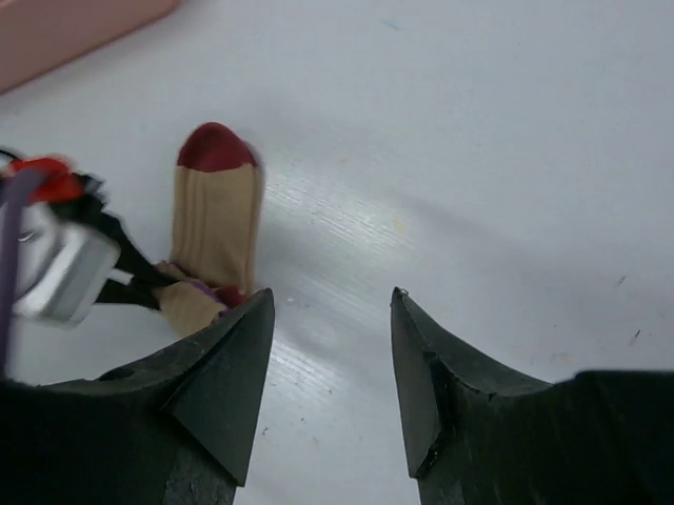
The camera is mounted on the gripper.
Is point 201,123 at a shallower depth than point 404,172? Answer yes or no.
no

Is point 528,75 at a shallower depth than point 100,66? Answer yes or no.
yes

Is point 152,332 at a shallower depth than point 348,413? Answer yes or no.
no

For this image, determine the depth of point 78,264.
170 millimeters

